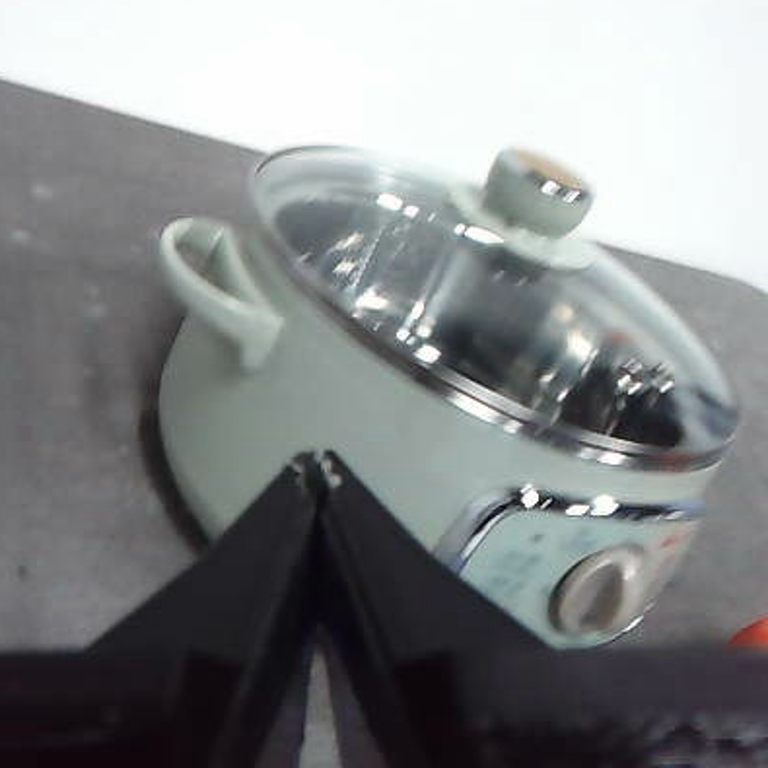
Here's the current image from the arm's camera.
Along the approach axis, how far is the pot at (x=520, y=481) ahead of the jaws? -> 0.150 meters.
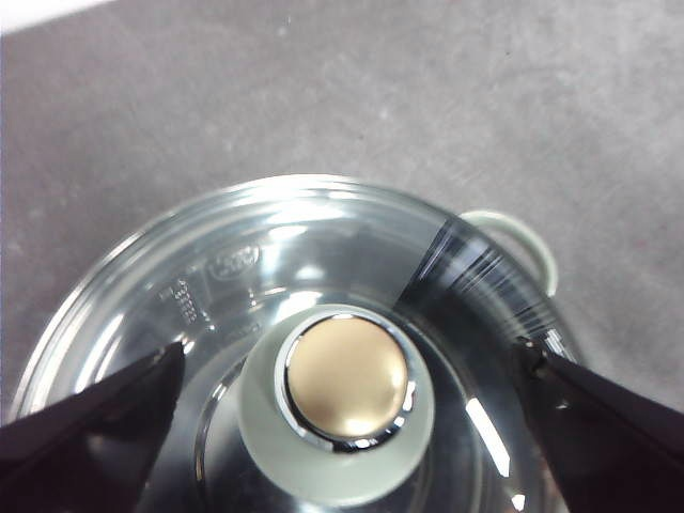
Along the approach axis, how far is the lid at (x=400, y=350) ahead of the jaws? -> 0.029 meters.
